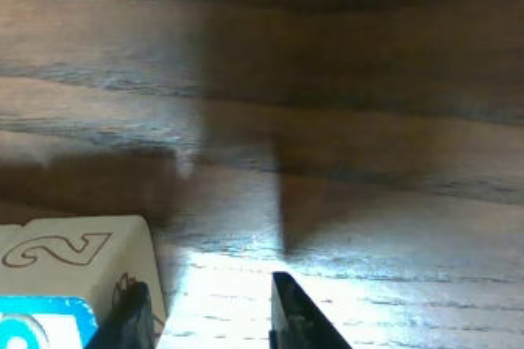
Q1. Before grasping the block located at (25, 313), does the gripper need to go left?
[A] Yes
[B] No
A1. A

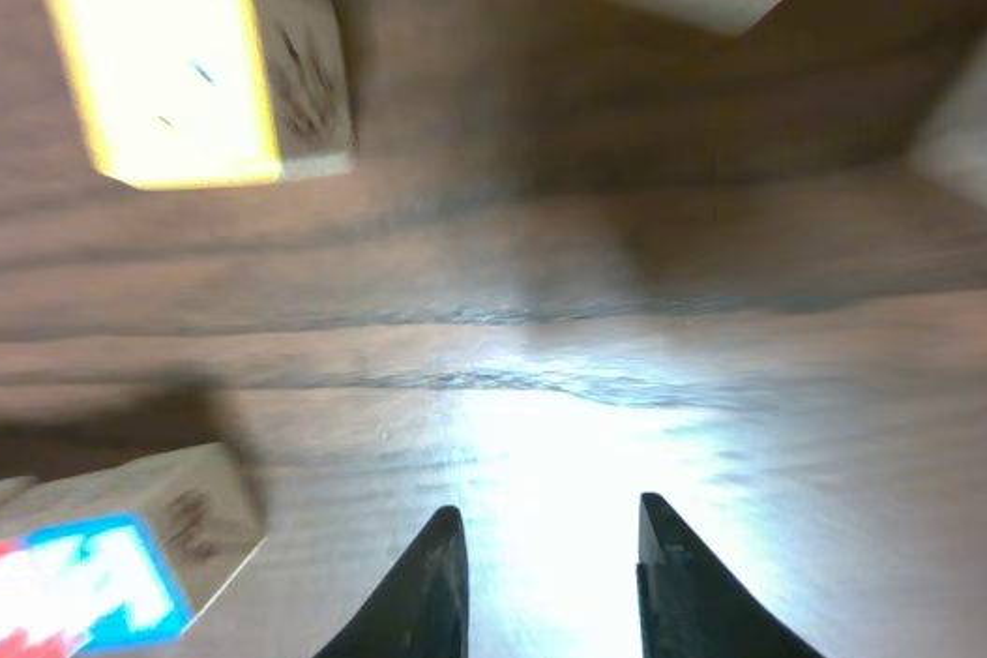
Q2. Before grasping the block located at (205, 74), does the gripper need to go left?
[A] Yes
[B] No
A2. A

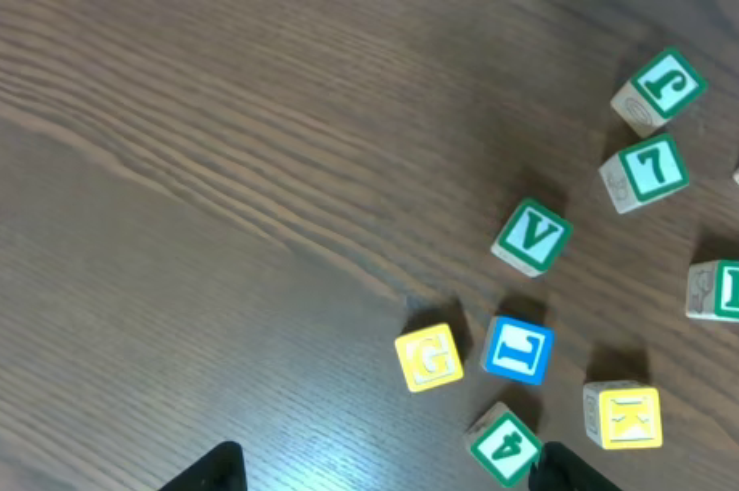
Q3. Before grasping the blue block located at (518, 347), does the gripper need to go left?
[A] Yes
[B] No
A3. B

